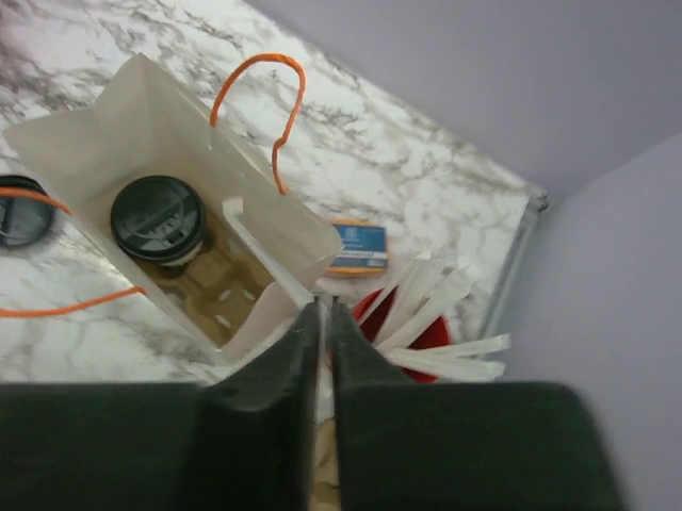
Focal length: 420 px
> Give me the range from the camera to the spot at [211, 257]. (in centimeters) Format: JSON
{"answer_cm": 51.0}
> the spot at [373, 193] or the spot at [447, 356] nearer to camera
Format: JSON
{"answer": "spot at [447, 356]"}
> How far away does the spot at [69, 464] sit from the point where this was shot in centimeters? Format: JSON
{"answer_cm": 3.0}
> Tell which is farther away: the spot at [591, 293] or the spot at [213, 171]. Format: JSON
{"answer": "spot at [591, 293]"}
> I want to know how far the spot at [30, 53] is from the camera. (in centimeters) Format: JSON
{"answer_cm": 56.6}
